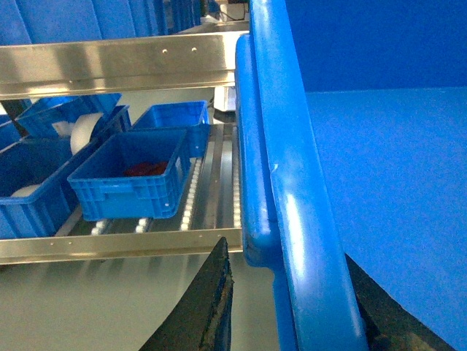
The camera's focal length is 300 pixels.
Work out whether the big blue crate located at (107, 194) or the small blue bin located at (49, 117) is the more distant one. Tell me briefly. The farther one is the small blue bin.
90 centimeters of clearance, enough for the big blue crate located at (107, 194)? Yes
